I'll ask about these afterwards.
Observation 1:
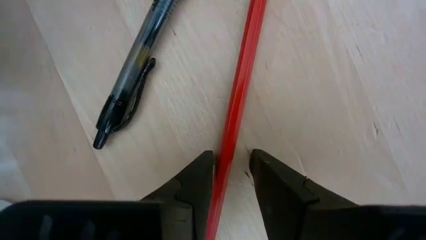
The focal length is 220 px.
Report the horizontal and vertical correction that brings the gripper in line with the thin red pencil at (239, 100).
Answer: right 0 mm; up 32 mm
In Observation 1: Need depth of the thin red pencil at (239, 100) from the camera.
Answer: 93 mm
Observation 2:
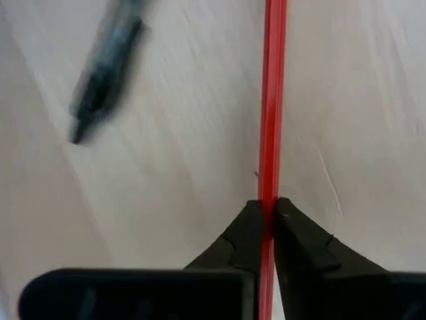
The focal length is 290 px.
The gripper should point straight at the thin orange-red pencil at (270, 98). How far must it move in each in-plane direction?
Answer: right 1 mm; up 41 mm
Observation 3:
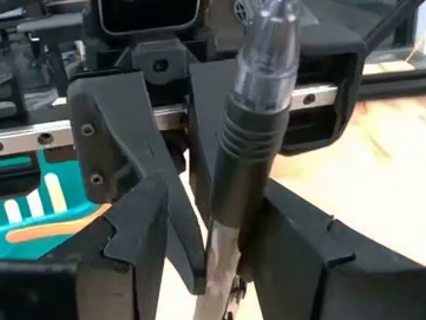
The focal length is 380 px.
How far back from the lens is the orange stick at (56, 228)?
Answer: 291 mm
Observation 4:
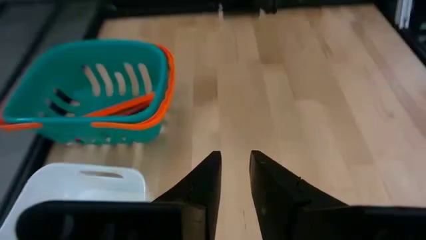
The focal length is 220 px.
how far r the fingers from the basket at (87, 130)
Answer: 250 mm
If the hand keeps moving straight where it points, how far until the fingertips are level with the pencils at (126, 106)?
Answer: 269 mm
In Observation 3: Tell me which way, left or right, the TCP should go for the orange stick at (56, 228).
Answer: left
